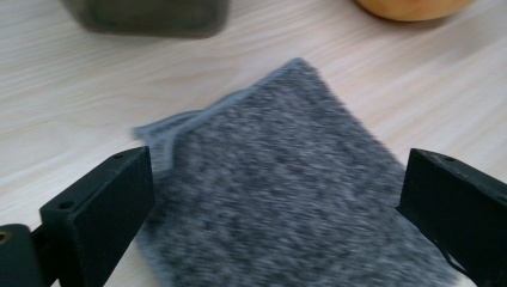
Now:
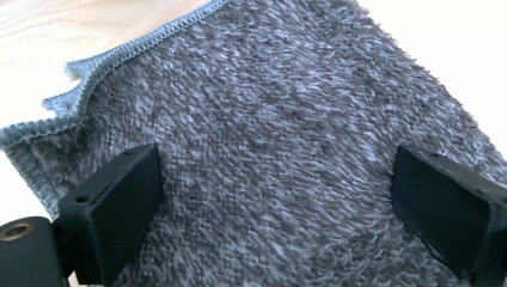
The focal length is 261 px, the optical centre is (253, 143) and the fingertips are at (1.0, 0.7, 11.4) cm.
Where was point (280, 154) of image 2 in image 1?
[290, 197]
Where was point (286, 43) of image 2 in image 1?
[290, 122]
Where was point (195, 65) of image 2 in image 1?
[230, 135]
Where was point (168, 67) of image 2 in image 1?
[213, 136]
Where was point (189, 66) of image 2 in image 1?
[226, 135]
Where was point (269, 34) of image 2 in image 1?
[279, 115]
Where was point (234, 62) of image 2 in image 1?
[257, 134]
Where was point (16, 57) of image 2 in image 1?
[90, 121]
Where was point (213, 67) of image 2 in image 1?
[242, 137]
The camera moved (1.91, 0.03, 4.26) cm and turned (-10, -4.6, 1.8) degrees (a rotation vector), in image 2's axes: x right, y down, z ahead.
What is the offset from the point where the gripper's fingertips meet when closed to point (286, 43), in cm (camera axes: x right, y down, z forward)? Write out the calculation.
Match in image 1: (290, 122)
Lens distortion: small
Corrected for the turn = (290, 122) rotated by (10, 4.6, -1.8) degrees = (312, 73)
Parallax in y = 73 - 43 = 30 px
Pixels from centre = 73 - 143 = -70 px
Depth = (focal length × move down - pixels from centre × move ahead) / parallax = (261 × 0.03 - (-70) × 4.26) / 30 = (7.83 - (-298.2)) / 30 = 306.03 / 30 = 10.2 cm
Right of the camera = (x - centre x) × depth / focal length = (286 - 253) × 10.2 / 261 = 1.3 cm
Down from the camera = (y - centre y) × depth / focal length = (43 - 143) × 10.2 / 261 = -3.9 cm
From the fingertips = (right, down, depth) - fingertips = (1.3, -3.9, 10.2) - (1.0, 0.7, 11.4) = (0.3, -4.6, -1.2) cm
Between the fingers? no
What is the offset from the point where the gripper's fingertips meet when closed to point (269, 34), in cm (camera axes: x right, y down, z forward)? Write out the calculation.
Match in image 1: (279, 115)
Lens distortion: small
Corrected for the turn = (279, 115) rotated by (10, 4.6, -1.8) degrees = (300, 66)
Parallax in y = 66 - 34 = 32 px
Pixels from centre = 66 - 143 = -77 px
Depth = (focal length × move down - pixels from centre × move ahead) / parallax = (261 × 0.03 - (-77) × 4.26) / 32 = (7.83 - (-328.02)) / 32 = 335.85 / 32 = 10.5 cm
Right of the camera = (x - centre x) × depth / focal length = (269 - 253) × 10.5 / 261 = 0.6 cm
Down from the camera = (y - centre y) × depth / focal length = (34 - 143) × 10.5 / 261 = -4.4 cm
From the fingertips = (right, down, depth) - fingertips = (0.6, -4.4, 10.5) - (1.0, 0.7, 11.4) = (-0.4, -5.1, -0.9) cm
Between the fingers? no
